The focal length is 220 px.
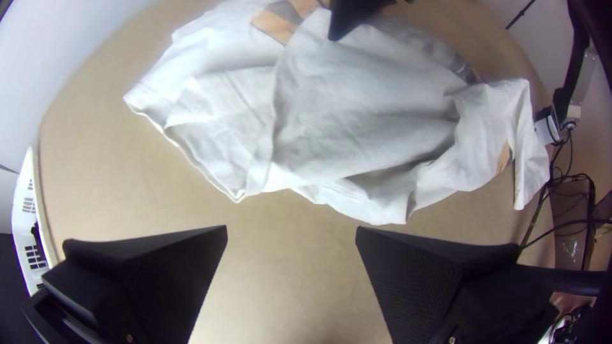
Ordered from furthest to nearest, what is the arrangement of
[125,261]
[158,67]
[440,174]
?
[158,67]
[440,174]
[125,261]

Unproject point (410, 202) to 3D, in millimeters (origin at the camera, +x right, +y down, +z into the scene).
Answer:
(99, 22, 163)

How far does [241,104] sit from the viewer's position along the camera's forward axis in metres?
0.20

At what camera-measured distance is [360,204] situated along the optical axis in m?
0.18

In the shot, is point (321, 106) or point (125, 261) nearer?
point (125, 261)

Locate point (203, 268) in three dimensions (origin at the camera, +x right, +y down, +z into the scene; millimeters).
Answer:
(-37, 39, 83)

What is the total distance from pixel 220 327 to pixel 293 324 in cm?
8.0

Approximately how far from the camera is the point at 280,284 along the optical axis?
197 millimetres

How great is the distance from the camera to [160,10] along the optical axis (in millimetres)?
264

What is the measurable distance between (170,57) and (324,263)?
0.29 metres

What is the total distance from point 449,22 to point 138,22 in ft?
1.96

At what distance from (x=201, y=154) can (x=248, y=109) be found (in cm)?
6.4

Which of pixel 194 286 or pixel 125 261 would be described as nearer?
pixel 125 261

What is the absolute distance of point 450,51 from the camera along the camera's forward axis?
204 millimetres

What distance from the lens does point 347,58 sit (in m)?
0.19

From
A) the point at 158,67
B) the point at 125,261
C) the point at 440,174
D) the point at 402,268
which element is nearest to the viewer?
the point at 125,261

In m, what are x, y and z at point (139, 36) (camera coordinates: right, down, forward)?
(-0.260, -0.241, 0.254)

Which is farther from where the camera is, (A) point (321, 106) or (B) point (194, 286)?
(A) point (321, 106)

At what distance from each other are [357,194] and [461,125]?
0.449 ft

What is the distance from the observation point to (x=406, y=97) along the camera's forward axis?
7.88 inches

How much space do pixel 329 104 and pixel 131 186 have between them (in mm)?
241

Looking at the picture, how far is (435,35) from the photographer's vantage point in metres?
0.25

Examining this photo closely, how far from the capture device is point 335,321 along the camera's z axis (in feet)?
0.62
